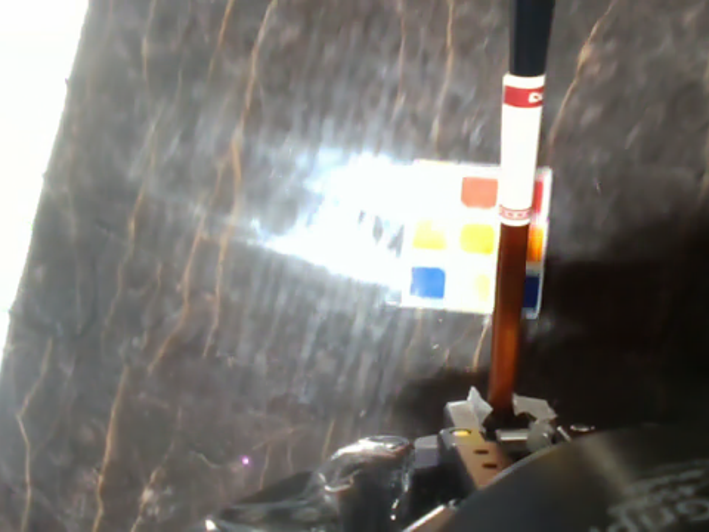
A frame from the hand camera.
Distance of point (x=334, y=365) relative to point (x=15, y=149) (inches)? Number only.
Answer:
7.6
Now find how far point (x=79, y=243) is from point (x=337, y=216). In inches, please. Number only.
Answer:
5.1
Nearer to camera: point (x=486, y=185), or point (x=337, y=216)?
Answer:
point (x=486, y=185)
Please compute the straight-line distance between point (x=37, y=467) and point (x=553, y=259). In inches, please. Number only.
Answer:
10.9
